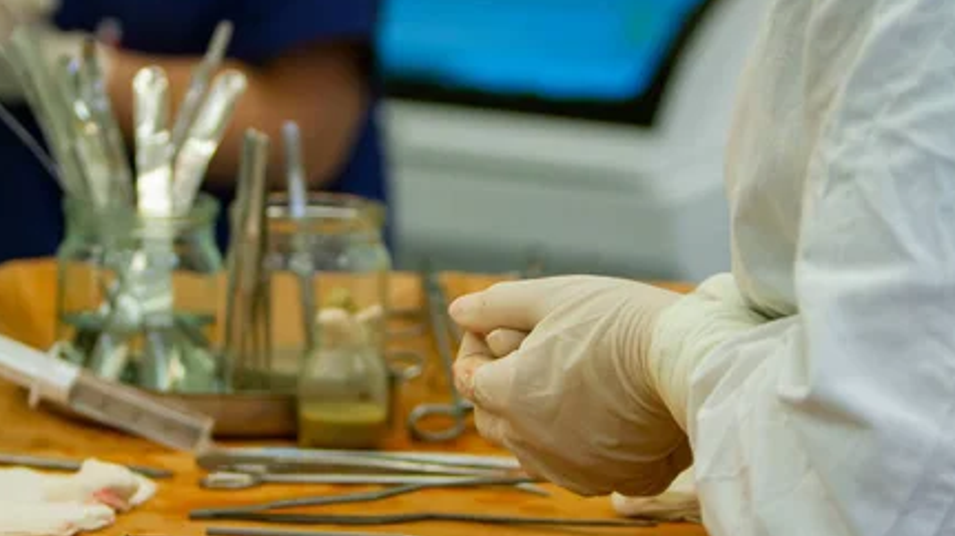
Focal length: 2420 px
Operator: Report the longest visible dimension of the stainless steel instrument located at (439, 517). (Unit: centimetres) Tell me briefly.
Robot: 20 centimetres, roughly.
Operator: Tell me the width of the white latex glove located at (572, 382) in the real world. (Unit: centimetres) Answer in a sentence.
Robot: I'd estimate 10 centimetres.
Operator: I need the width of the glass jar located at (140, 295). (Unit: centimetres) Answer in a sentence.
Robot: I'd put it at 10 centimetres.
Operator: In three-dimensional space, how far apart are the syringe located at (49, 375) and the metal forceps located at (14, 459) (centimetres)? Tell me briefly.
Robot: Estimated: 7 centimetres.
Operator: Compute the norm of the vector from the glass jar located at (140, 295) to the surgical scissors located at (446, 359). (Unit: centimetres) Tell me briefly.
Robot: 19 centimetres or so.
